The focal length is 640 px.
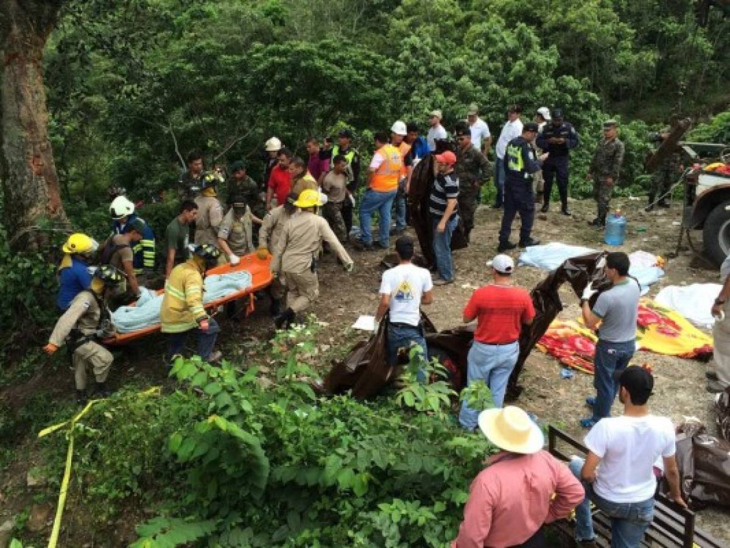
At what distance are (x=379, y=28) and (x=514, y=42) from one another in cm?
1090

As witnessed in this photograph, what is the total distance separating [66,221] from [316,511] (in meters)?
5.03

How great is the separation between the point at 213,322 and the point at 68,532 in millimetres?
2043

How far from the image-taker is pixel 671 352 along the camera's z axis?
642 centimetres

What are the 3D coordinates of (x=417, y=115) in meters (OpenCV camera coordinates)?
(1.11, -3.32, 13.51)

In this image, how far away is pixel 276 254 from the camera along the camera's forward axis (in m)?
6.32

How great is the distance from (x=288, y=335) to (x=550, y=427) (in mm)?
1816

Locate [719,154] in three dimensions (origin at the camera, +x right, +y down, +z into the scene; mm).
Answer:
(5374, -1805, 9758)

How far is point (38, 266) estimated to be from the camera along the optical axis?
268 inches

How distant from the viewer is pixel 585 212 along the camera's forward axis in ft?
35.8

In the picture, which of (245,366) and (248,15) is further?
(248,15)

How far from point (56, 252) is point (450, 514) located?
544cm

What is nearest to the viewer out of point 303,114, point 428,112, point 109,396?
point 109,396

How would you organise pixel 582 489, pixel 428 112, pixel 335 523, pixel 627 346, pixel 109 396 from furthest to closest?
1. pixel 428 112
2. pixel 109 396
3. pixel 627 346
4. pixel 335 523
5. pixel 582 489

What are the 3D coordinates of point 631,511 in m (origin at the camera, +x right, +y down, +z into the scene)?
(1.38, 1.23, 3.33)

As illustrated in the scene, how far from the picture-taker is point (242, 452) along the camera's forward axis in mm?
3926

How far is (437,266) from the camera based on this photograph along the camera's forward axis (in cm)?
794

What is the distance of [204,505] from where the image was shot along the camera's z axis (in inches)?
167

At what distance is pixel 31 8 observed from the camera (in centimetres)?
680

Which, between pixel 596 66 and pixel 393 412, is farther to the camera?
pixel 596 66

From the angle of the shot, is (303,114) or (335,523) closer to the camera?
(335,523)

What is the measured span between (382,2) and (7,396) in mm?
22510

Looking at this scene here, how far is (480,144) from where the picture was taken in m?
9.96
